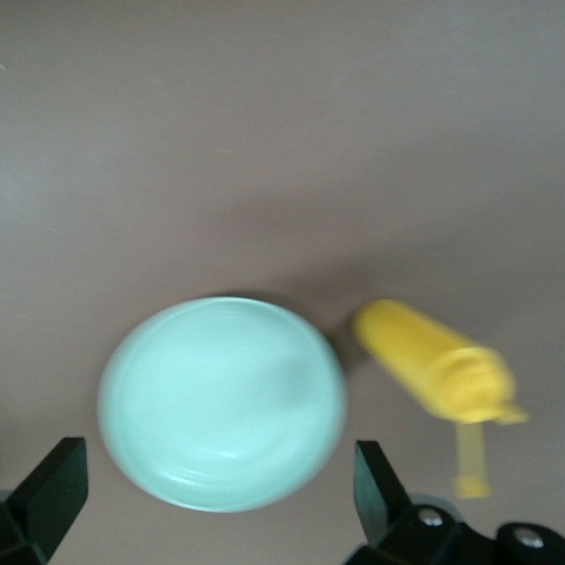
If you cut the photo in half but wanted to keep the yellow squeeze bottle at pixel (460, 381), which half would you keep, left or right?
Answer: right
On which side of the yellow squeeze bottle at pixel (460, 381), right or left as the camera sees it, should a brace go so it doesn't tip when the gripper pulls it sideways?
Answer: left
